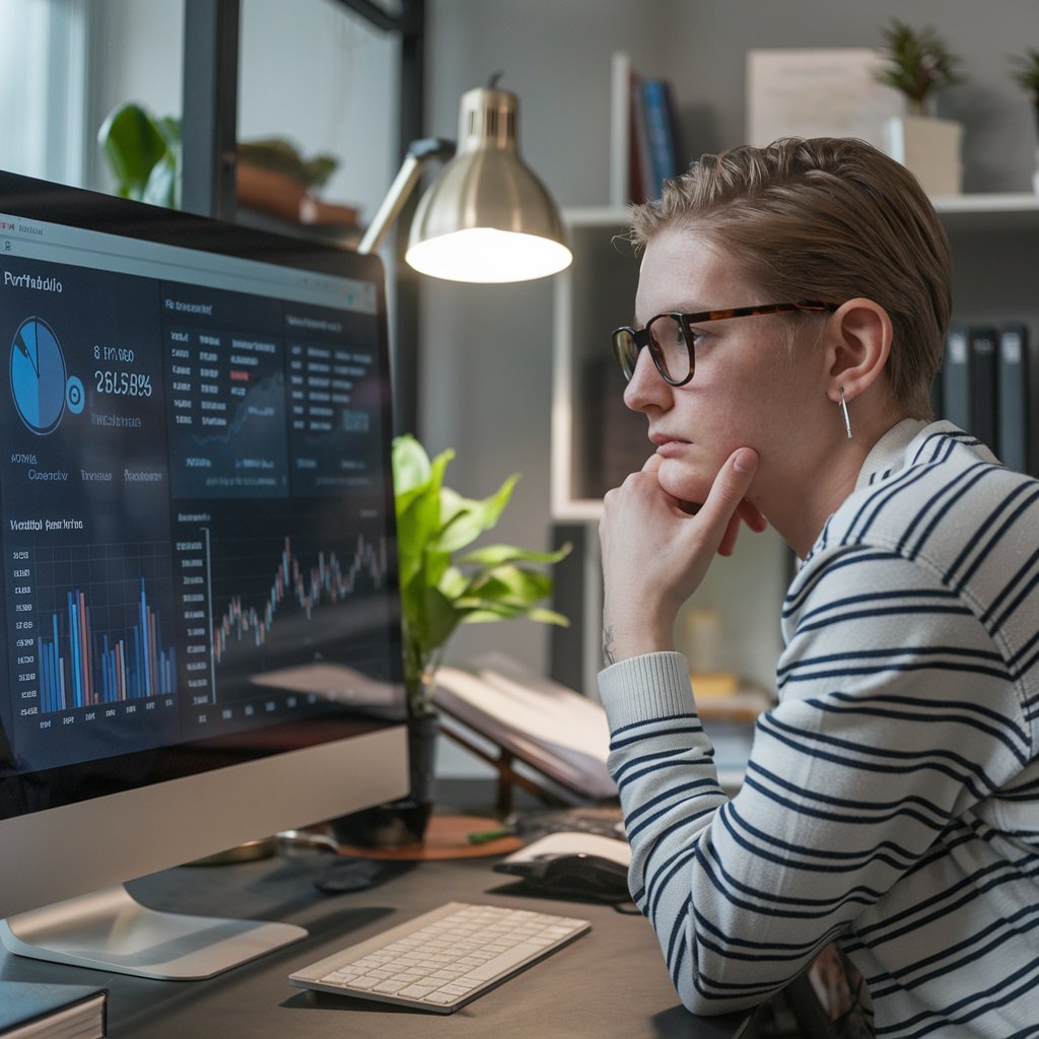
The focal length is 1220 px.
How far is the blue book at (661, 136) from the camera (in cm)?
213.7
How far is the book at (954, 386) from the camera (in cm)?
200.2
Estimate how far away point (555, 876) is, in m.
1.095
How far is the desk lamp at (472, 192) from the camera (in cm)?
143.0
